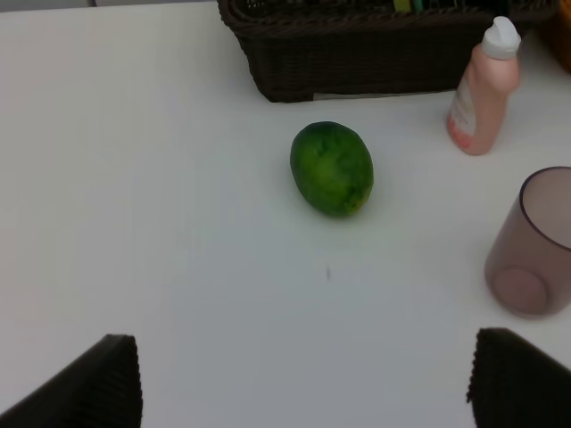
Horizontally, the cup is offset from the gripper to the right.
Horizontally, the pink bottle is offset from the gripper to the right.
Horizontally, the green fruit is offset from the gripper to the right.
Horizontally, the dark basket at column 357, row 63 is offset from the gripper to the right.
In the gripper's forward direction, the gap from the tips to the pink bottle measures 0.34 m.
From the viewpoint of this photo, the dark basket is 0.50 m away.
